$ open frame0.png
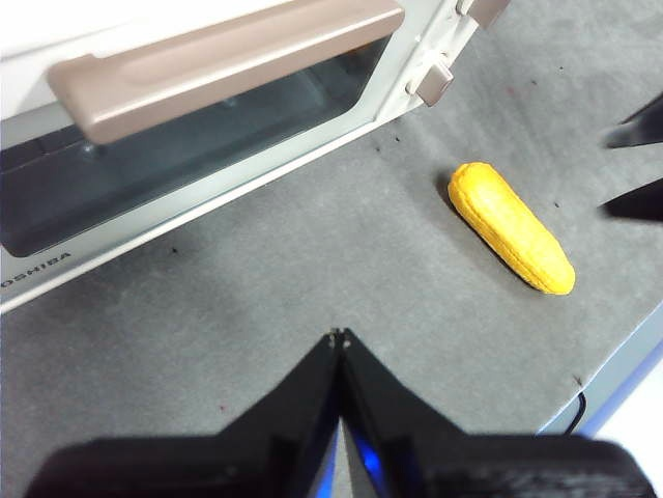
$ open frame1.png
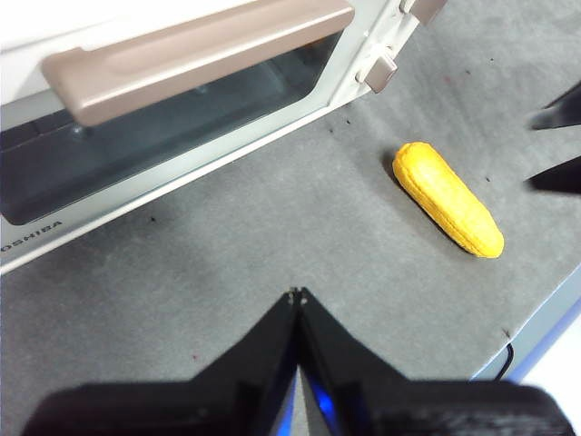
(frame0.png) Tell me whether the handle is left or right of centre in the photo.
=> Left
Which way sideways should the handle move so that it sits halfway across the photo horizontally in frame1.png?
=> Right
